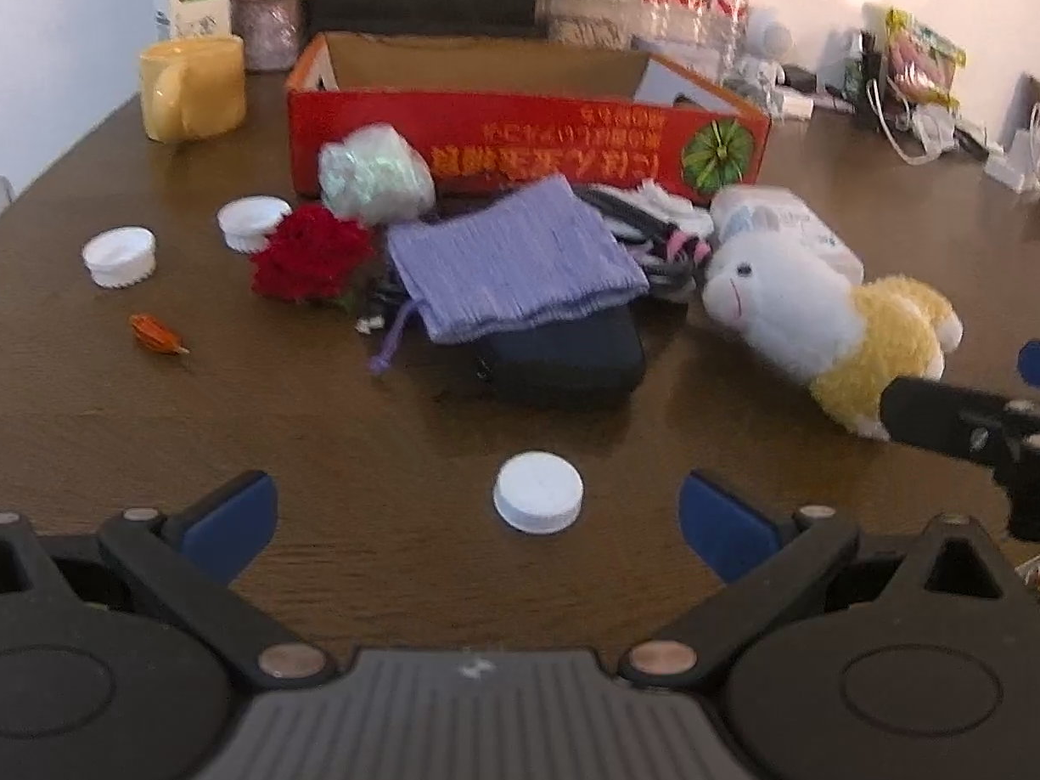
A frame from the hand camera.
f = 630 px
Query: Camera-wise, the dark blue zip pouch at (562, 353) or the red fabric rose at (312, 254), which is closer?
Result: The dark blue zip pouch.
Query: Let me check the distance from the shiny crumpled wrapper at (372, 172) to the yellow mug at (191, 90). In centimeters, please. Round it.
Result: Around 25 cm.
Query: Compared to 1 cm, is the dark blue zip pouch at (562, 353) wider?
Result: Yes.
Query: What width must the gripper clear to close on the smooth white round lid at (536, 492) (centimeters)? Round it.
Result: Around 3 cm.
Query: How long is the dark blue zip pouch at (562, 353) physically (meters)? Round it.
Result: Around 0.06 m.
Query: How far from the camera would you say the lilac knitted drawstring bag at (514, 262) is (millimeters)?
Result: Around 265 mm.
